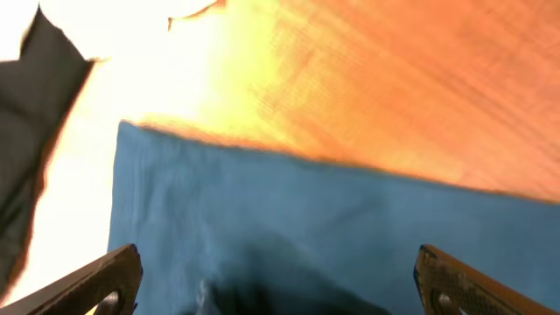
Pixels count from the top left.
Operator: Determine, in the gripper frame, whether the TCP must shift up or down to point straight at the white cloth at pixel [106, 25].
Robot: up
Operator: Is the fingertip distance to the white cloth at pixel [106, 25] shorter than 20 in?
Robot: yes
